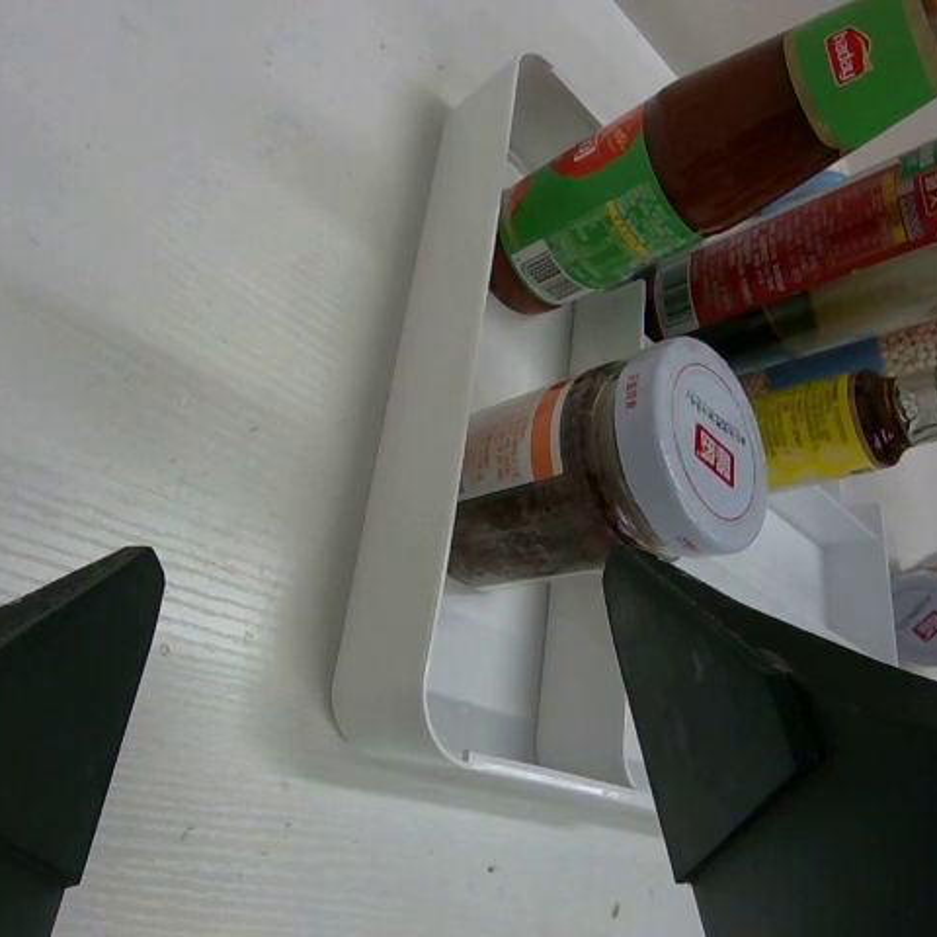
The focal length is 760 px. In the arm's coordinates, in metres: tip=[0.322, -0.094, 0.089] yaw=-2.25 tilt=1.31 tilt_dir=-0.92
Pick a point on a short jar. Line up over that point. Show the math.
Short jar: pixel (613, 479)
Going straight down, the gripper lands at: (197, 613)
Offset right in the picture ≈ 0.072 m
Offset up in the picture ≈ 0.031 m
Picture right, in the arm's axes = (cos(yaw), sin(yaw)) = (cos(-2.25), sin(-2.25)) = (-0.628, -0.778)
Picture up, in the arm's axes = (-sin(yaw), cos(yaw)) = (0.778, -0.628)
Move = offset right × picture right + offset up × picture up = 0.072 × (-0.628, -0.778) + 0.031 × (0.778, -0.628) = (-0.021, -0.075) m
Goal = tip + move = (0.322, -0.094) + (-0.021, -0.075) = (0.301, -0.169) m
Length of the move = √((-0.021)² + (-0.075)²) = 0.078 m
Already lined up (within 0.02 m)? 0.078 ≥ 0.02, so no
